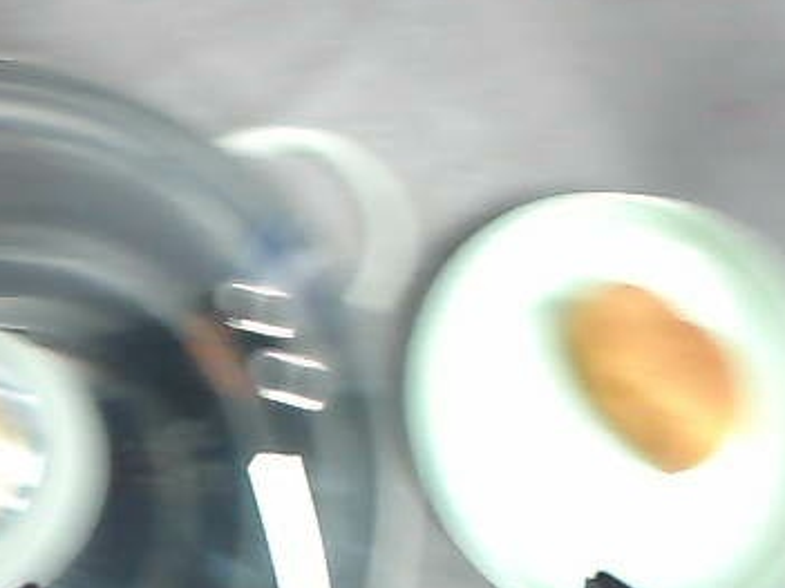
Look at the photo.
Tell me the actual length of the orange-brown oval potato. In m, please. 0.086 metres
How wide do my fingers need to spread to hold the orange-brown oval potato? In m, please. 0.055 metres
